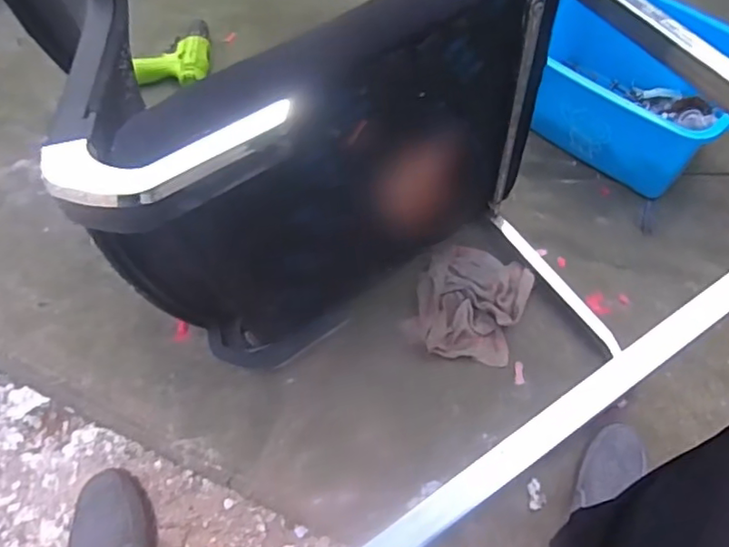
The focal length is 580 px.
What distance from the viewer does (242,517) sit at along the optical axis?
84.7cm

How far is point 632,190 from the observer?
982 millimetres

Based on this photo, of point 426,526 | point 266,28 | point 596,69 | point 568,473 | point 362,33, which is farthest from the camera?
point 266,28

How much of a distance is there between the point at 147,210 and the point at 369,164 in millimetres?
243

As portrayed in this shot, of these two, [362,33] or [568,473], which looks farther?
[568,473]

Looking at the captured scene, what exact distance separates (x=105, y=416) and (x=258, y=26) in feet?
2.673

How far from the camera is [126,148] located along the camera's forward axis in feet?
1.647

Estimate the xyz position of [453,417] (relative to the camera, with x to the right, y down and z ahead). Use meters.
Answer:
(0.133, 0.209, 0.864)

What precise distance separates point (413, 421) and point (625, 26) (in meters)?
0.592

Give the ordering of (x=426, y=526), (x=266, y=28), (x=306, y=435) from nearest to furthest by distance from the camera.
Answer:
(x=426, y=526) → (x=306, y=435) → (x=266, y=28)

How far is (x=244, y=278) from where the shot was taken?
28.13 inches

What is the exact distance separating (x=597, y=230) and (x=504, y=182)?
0.242 m

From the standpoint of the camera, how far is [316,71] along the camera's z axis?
0.501 meters

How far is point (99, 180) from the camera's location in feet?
1.568

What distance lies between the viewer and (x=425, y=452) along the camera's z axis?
0.843 metres

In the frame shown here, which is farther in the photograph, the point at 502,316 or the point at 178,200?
the point at 502,316

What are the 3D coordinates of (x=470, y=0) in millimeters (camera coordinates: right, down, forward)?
(98, -254, 513)

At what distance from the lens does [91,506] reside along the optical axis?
825mm

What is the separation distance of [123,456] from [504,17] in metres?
0.768

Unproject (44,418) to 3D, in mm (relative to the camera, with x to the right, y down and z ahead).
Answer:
(-442, 200, 925)

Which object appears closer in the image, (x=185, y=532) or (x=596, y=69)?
(x=185, y=532)

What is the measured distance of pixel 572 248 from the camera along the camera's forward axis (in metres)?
0.971

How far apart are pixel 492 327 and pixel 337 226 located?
31.9 centimetres
